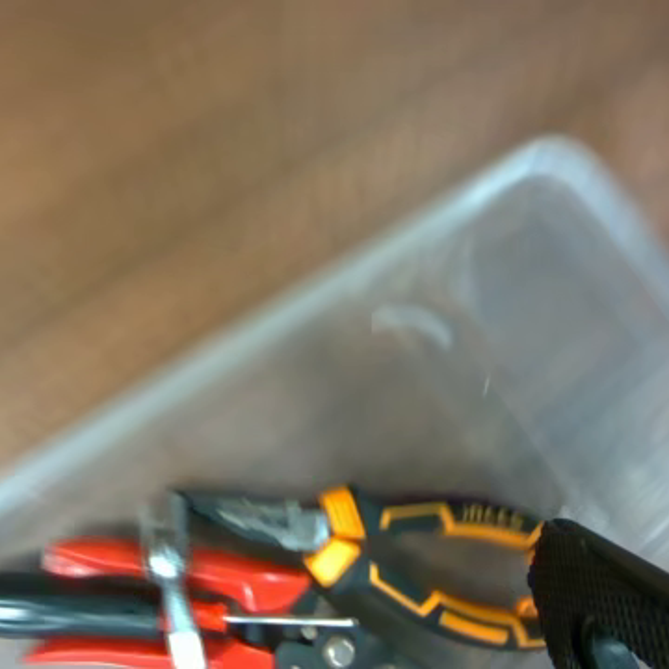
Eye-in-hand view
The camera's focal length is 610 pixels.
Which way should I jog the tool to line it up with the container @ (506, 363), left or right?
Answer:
Right.
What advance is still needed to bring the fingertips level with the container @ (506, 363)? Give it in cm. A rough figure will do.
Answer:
17 centimetres.
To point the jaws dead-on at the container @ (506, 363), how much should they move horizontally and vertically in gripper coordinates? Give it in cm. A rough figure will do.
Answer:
Right 12 centimetres, down 6 centimetres.
